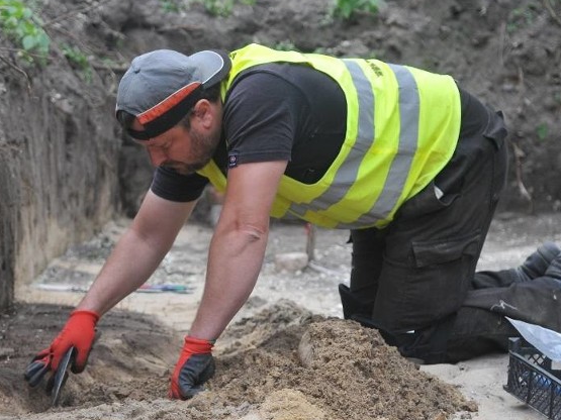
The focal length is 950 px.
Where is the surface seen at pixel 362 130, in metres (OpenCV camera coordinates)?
(0.27, -0.26, 3.10)

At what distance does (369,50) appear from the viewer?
7994mm

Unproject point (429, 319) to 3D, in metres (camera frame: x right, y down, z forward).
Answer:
(0.53, 0.39, 3.42)

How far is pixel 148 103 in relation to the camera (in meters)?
2.77

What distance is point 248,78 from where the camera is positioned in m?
2.89

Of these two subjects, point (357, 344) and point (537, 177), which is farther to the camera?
point (537, 177)

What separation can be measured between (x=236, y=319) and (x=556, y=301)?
5.06 ft

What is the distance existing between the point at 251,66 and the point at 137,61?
361 millimetres

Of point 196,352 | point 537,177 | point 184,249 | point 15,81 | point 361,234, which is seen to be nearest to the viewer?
point 196,352

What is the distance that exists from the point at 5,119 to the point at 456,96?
7.49ft

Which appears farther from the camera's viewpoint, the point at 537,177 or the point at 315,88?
the point at 537,177

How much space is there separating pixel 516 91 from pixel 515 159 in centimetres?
57

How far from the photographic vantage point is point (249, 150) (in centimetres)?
276

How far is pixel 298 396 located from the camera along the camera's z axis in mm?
2683

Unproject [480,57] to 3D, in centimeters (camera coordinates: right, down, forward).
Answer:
(169, -130, 810)

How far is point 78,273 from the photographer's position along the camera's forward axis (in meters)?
5.50

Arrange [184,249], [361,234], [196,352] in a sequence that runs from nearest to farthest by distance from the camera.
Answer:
[196,352], [361,234], [184,249]

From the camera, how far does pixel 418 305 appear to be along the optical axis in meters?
3.40

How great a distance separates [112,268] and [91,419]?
0.73 meters

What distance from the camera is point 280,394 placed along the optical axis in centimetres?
270

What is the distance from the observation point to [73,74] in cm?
660

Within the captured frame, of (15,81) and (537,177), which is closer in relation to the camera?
(15,81)

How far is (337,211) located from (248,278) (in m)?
0.56
